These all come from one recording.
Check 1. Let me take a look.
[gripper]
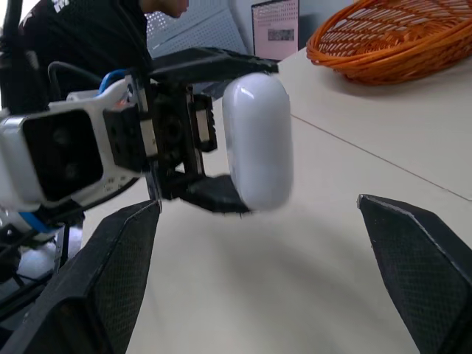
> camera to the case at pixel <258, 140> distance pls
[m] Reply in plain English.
Depth: 0.093 meters.
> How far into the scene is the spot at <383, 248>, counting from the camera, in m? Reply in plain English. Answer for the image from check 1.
0.087 meters.
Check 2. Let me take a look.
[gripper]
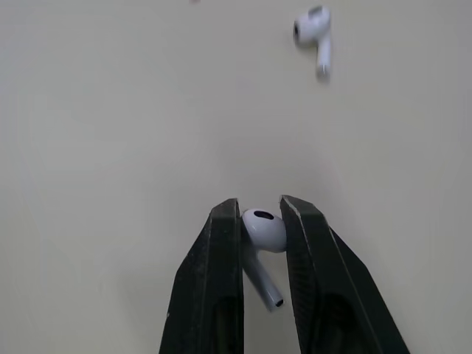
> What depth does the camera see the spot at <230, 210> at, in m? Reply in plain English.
Around 0.081 meters.
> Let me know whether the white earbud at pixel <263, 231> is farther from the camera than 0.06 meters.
yes
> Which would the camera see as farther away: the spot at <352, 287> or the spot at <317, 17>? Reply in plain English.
The spot at <317, 17>.
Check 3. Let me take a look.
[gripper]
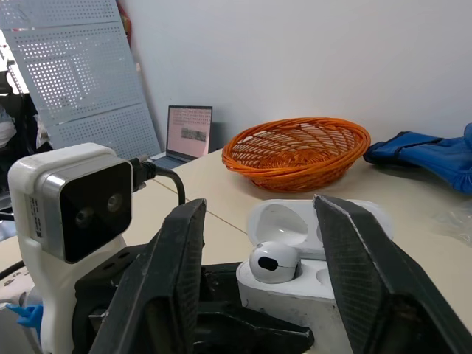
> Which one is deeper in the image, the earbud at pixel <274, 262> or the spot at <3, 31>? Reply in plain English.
Probably the spot at <3, 31>.
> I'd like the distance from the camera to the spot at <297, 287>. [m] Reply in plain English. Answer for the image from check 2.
Maybe 0.076 meters.
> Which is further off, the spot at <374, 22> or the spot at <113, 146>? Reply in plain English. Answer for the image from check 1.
Farther: the spot at <374, 22>
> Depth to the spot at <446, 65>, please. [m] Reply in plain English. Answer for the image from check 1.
Somewhere near 0.370 meters.
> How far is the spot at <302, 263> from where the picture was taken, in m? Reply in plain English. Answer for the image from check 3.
Somewhere near 0.116 meters.
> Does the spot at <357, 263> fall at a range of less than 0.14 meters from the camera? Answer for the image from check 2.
yes
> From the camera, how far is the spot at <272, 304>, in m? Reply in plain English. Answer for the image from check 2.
0.084 meters from the camera.
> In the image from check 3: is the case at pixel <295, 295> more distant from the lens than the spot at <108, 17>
no
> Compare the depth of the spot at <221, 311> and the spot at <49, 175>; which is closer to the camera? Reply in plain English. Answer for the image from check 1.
The spot at <49, 175> is nearer.
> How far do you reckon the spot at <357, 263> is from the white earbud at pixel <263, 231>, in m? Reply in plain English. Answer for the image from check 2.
About 0.028 meters, straight-line.
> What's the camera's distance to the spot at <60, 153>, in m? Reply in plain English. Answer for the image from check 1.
Roughly 0.132 meters from the viewpoint.
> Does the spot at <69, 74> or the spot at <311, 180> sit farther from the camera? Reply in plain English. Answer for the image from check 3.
The spot at <69, 74>.
